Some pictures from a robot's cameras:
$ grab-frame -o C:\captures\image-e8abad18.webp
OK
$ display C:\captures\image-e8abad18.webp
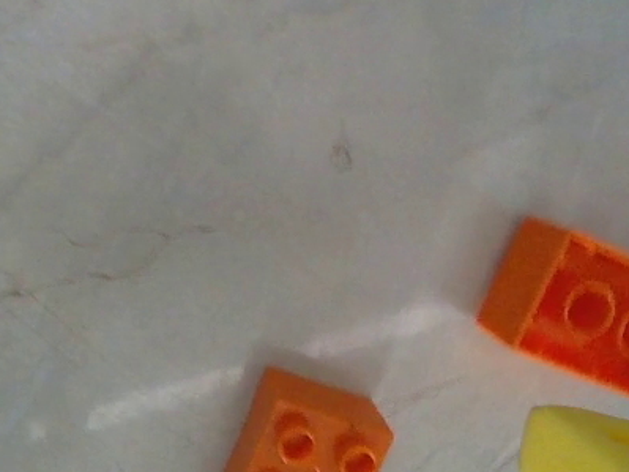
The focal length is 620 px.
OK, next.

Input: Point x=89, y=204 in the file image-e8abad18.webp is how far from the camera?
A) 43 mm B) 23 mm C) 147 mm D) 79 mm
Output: C
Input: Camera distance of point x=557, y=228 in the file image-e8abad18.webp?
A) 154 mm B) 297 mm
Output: A
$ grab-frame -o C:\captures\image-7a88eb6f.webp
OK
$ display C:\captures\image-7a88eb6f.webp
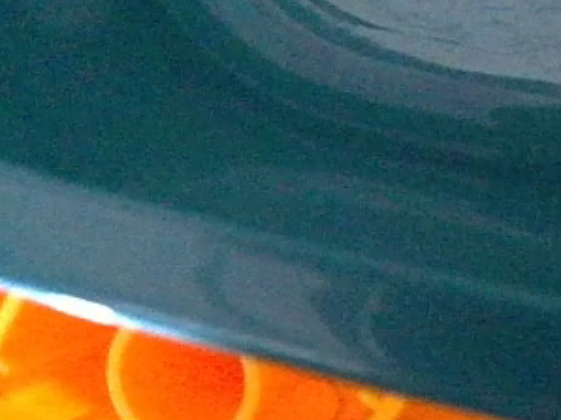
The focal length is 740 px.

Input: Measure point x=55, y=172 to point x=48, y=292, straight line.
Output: 5 mm.
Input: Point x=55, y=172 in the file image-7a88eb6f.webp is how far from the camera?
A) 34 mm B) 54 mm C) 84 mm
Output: A
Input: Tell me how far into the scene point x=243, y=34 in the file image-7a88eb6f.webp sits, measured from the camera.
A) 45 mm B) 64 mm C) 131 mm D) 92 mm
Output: D
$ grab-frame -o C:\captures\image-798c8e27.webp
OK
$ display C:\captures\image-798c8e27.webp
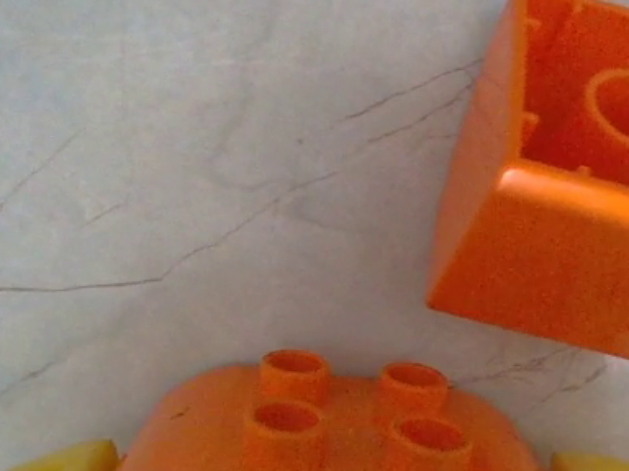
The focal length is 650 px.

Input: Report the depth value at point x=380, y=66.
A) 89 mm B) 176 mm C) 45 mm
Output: A
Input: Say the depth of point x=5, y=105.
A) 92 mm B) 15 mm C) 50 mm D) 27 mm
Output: A
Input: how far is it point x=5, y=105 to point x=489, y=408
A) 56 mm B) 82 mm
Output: B
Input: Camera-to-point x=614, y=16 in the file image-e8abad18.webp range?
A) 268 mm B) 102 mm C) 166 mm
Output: C
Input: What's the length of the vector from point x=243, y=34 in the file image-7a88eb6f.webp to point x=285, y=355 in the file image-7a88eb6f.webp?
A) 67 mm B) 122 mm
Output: A
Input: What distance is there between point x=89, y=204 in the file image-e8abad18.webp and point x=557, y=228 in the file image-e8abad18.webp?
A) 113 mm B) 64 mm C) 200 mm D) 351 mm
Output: A
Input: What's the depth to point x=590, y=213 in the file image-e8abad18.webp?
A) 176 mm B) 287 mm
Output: A
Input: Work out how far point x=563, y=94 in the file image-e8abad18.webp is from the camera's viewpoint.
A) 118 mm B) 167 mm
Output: B
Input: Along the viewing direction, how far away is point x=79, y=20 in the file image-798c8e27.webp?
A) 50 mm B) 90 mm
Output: B
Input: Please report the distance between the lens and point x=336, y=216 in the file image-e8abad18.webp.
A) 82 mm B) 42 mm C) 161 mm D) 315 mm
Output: C
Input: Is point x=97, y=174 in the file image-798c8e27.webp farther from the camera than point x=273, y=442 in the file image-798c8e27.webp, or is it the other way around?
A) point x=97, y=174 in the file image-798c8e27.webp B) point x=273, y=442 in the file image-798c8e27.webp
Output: A
